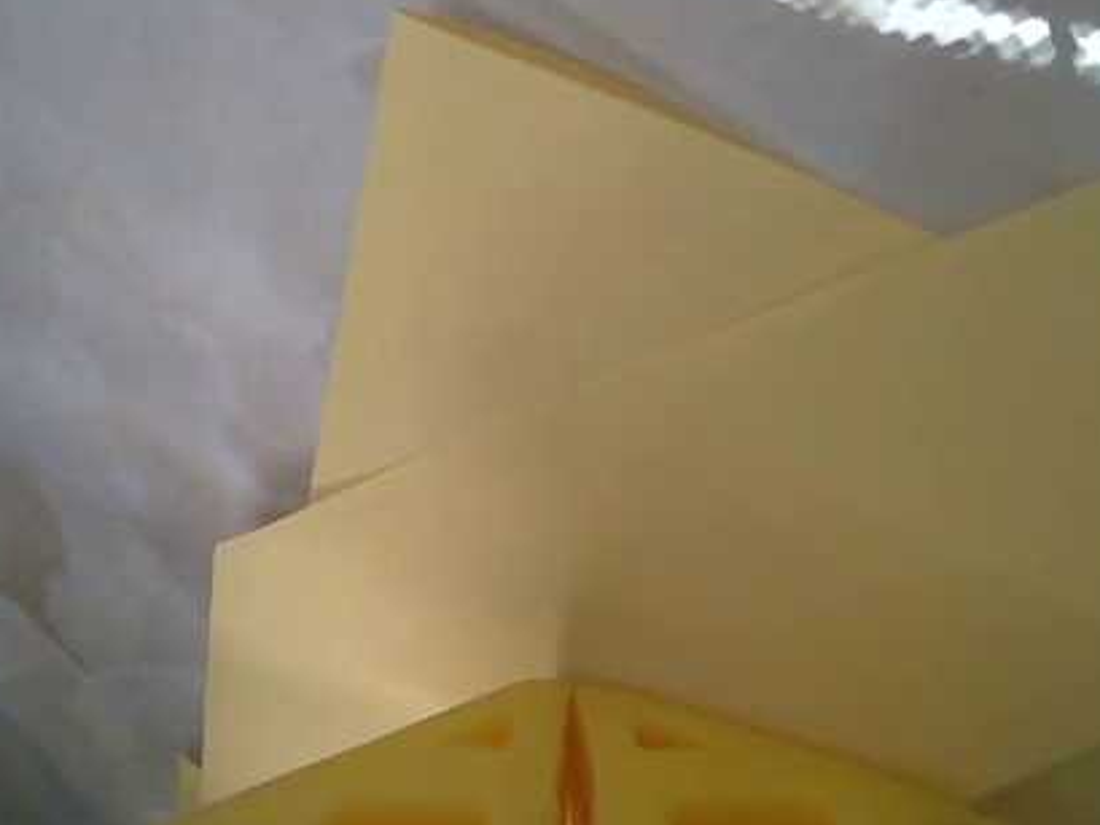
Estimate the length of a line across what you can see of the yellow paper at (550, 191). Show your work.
Real size ~ 2.6 cm
Edges: (486, 36), (621, 361)
Size in the image = sqrt((621 - 486)**2 + (361 - 36)**2) = 352 px
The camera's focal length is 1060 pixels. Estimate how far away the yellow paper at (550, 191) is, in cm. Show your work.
Distance from the camera = focal length * real size / size in the image = 1060 * 2.6 / 352 = 7.8 cm
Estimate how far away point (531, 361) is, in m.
0.084
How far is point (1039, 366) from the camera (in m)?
0.064
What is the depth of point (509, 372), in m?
0.085
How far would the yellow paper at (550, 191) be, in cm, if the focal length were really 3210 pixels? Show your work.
Distance from the camera = focal length * real size / size in the image = 3210 * 2.6 / 352 = 23.7 cm
